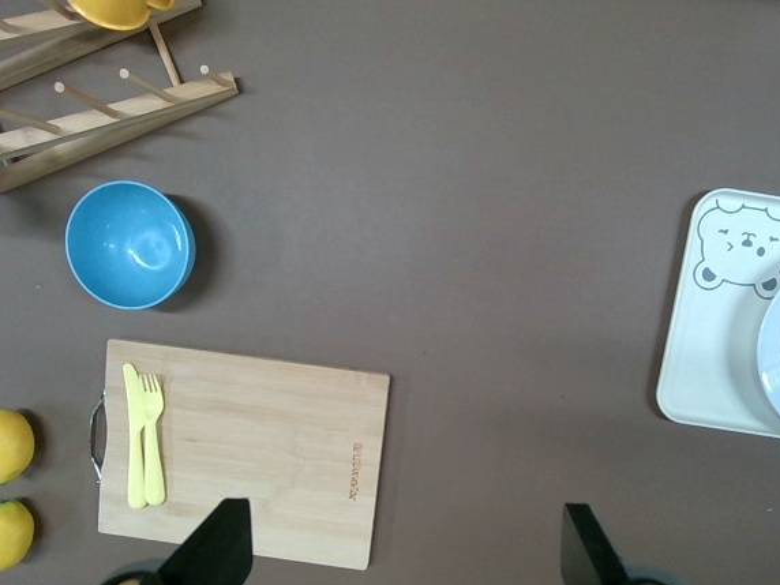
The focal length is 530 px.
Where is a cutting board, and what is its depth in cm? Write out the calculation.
Position in the image: (282, 435)
Edges: (106, 437), (378, 472)
Apparent size = √((378 − 106)² + (472 − 437)²) = 274 px
True size ≈ 32.4 cm
Distance from the camera = focal length × true size / apparent size = 530 × 32.4 / 274 = 62.7 cm
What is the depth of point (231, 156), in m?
0.59
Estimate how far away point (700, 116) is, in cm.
57.8
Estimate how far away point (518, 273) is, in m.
0.60
